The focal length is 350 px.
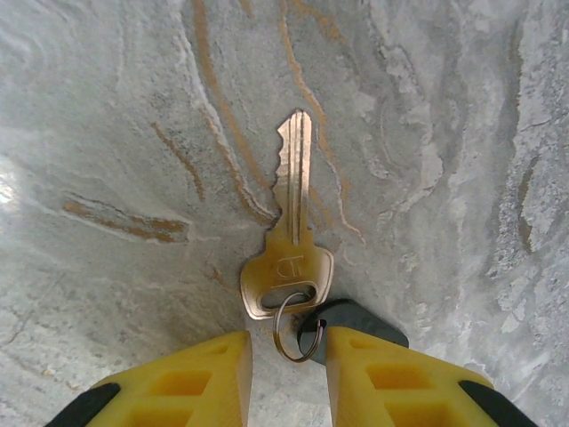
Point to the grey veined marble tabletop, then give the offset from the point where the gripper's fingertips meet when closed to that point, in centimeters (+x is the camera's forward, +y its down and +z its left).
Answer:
(107, 133), offset (-3.1, -5.0, 3.3)

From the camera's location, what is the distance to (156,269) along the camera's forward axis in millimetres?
77

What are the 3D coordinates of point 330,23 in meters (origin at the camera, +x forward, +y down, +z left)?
(0.067, -0.037, -0.009)

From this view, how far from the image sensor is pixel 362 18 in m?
0.069

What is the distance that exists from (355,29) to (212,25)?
0.029 meters

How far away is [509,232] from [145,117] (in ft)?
0.380

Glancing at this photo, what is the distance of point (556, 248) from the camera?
129 mm

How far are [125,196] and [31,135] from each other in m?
0.018

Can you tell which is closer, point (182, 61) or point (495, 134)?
point (182, 61)

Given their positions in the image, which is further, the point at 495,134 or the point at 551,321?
the point at 551,321

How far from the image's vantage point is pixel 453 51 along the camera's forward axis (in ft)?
0.260

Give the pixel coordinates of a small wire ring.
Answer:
(277, 331)

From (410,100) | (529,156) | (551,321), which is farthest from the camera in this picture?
(551,321)

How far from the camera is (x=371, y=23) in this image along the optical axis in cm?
7.0

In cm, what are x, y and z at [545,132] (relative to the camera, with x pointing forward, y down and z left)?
(10.1, -2.4, -7.6)

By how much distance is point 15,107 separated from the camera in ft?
0.184

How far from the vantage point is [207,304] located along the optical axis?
3.38 inches

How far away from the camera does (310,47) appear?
0.068m
